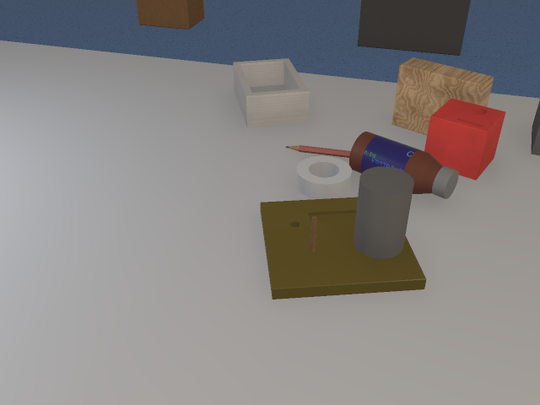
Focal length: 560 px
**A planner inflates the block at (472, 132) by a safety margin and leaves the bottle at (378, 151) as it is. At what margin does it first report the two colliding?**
1.3 inches

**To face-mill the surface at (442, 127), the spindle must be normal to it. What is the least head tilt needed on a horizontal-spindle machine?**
0°

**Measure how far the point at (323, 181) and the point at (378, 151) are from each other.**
2.6 inches

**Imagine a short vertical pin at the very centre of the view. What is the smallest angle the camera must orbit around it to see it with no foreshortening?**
34°

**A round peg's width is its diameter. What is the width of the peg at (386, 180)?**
1.7 inches

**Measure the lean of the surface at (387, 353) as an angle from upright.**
90°

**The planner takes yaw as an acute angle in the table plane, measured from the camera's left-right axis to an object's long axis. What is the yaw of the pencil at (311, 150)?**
14°

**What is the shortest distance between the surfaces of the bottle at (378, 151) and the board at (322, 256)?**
0.9 inches

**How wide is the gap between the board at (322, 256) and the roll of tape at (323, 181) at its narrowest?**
0.5 inches

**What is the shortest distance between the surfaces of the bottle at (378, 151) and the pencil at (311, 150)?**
0.3 inches

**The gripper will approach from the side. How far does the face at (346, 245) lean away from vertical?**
90°

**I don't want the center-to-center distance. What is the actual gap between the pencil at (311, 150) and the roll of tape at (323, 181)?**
1.3 inches

